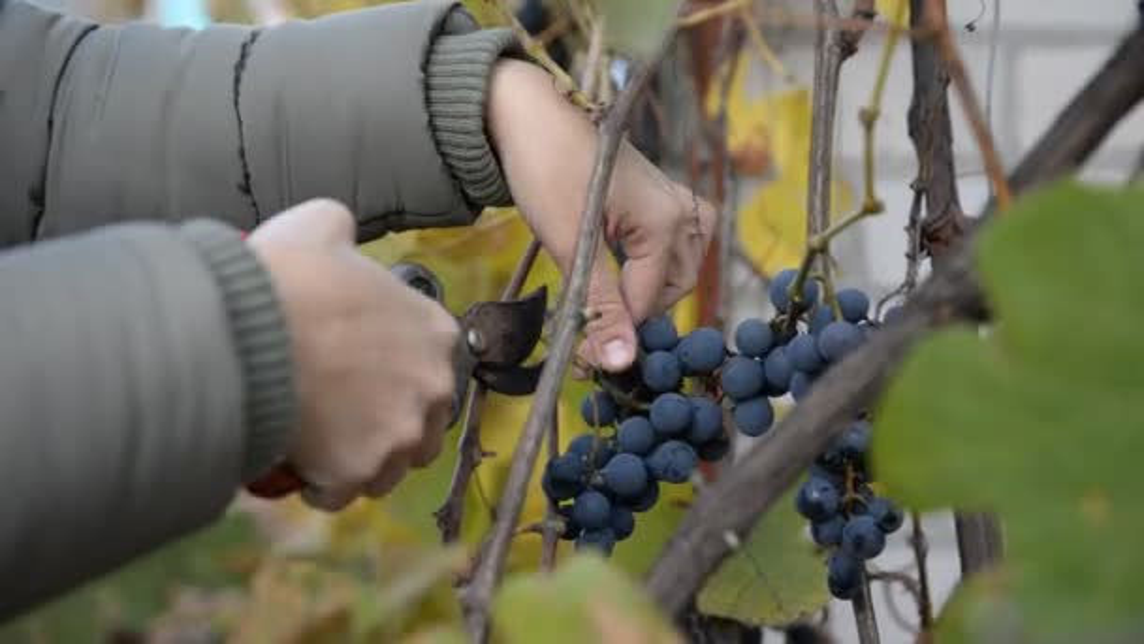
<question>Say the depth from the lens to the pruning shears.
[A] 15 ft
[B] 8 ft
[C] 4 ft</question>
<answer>C</answer>
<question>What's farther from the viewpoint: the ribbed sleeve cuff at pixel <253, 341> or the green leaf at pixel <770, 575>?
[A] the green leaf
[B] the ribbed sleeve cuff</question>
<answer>A</answer>
